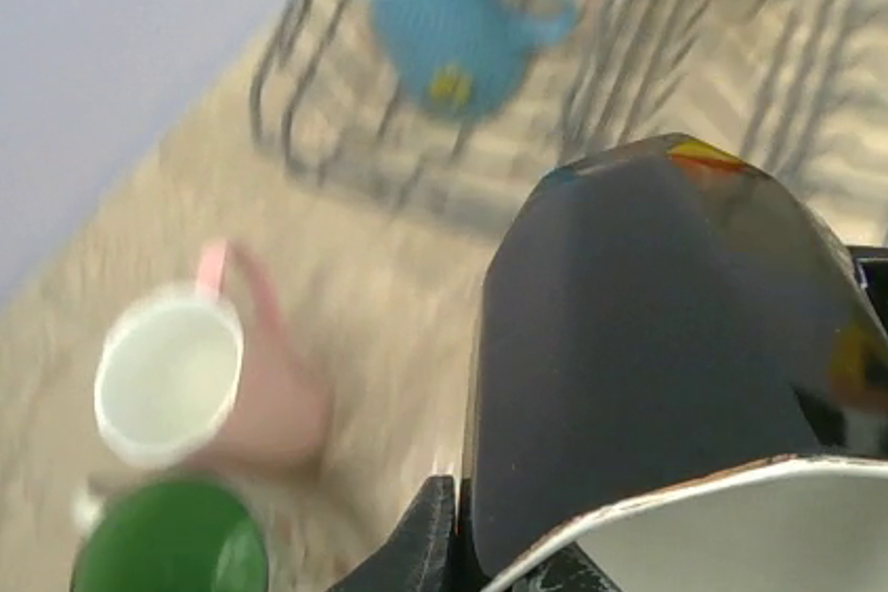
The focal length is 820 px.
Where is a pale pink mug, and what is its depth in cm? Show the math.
Position in the image: (204, 385)
Edge pixels: (151, 294), (243, 464)
Apparent span = √((243 - 151)² + (464 - 294)²) = 193 px
Actual span ≈ 9.5 cm
Depth = focal length · actual span / apparent span = 820 · 9.5 / 193 = 40.4 cm
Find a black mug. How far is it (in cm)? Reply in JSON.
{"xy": [712, 420], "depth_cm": 10.0}
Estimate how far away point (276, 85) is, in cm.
57.0
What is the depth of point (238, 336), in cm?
38.4
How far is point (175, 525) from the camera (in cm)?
40.9
